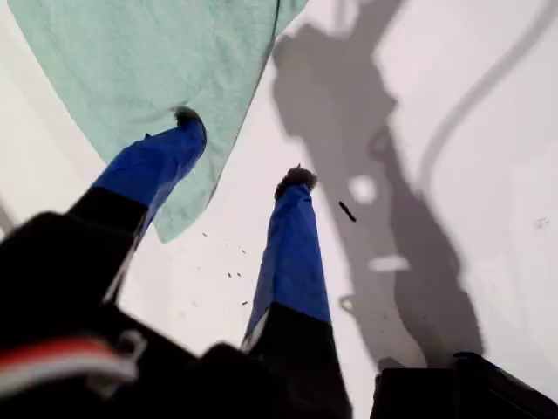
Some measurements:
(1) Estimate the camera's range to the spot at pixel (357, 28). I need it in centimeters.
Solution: around 20.9cm
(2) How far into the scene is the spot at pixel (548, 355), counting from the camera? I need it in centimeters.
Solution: around 23.5cm
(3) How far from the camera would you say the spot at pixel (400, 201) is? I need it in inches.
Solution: around 9.3in
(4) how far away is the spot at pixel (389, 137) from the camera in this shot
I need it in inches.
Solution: around 8.8in
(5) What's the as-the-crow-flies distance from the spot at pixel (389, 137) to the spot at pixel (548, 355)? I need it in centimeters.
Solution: around 14.8cm
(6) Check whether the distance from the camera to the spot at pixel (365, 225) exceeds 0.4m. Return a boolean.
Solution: false
